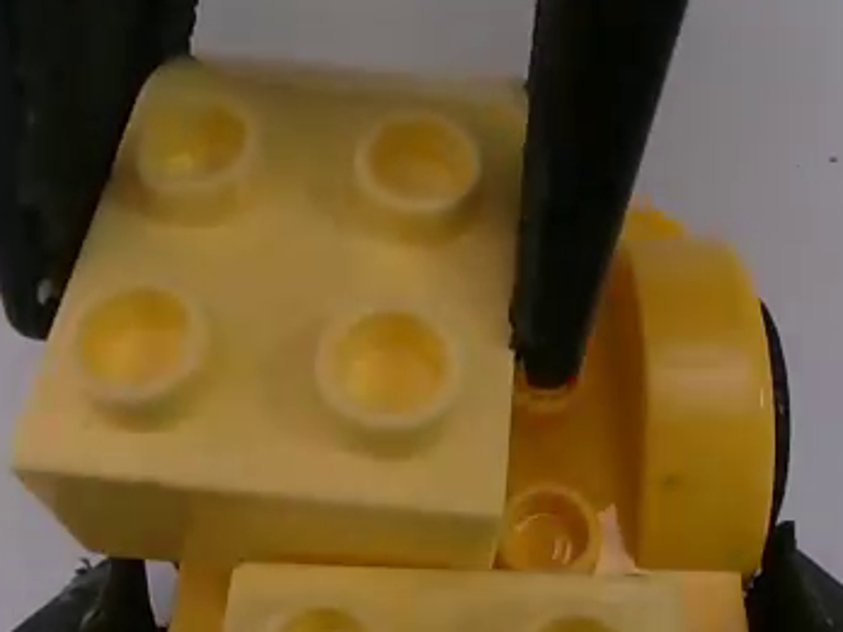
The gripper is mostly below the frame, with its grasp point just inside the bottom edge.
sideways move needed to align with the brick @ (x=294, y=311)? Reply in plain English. The left-right offset of the brick @ (x=294, y=311) with respect to the end effector is 1.0 centimetres left.
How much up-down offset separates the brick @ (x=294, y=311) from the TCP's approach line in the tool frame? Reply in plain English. In gripper coordinates, the vertical delta from the gripper's pointing axis to the brick @ (x=294, y=311) is 4.0 centimetres up.
